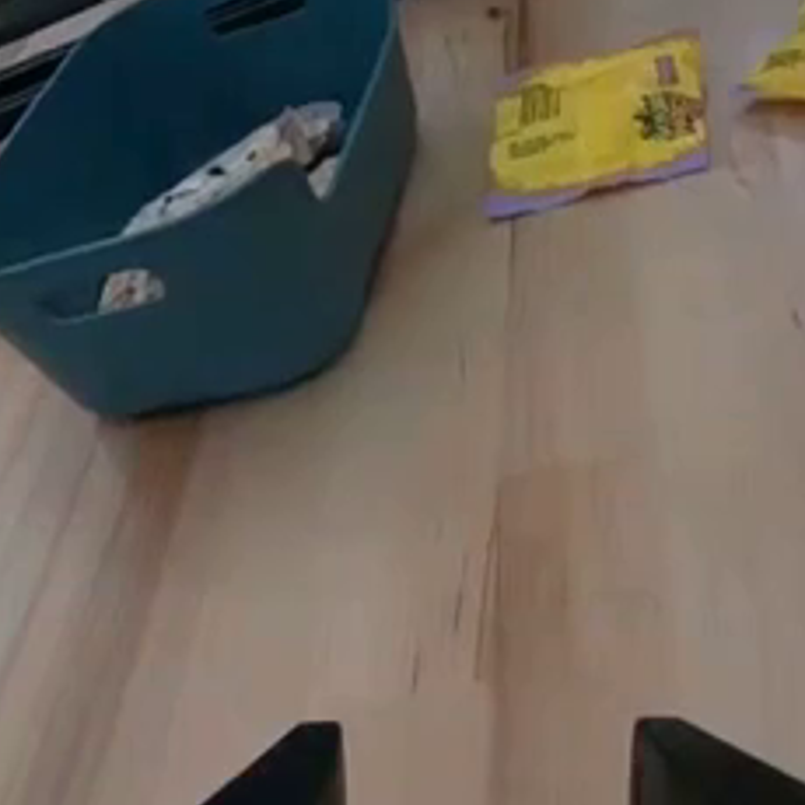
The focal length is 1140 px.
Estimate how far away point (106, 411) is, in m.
0.417
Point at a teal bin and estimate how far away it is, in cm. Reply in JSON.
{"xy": [267, 36], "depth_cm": 48.4}
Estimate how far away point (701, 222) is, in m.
0.367
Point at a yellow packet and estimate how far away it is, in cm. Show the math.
Location: (600, 117)
Opposite edges: (491, 150), (705, 98)
Size in the image = sqrt((705 - 491)^2 + (150 - 98)^2) = 220 px
True size ≈ 7.9 cm
Distance = focal length * true size / size in the image = 1140 * 7.9 / 220 = 40.9 cm
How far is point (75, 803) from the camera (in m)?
0.312
